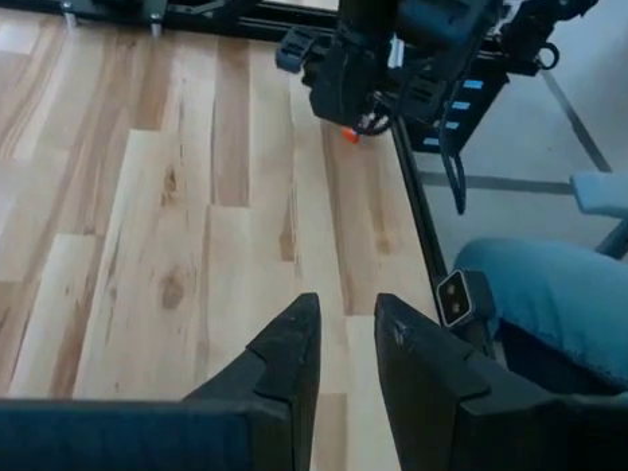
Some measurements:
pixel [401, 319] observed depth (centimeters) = 8.7
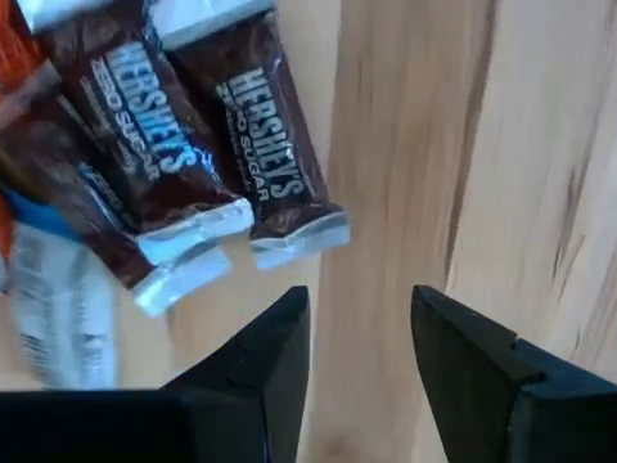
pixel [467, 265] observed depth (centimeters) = 13.9
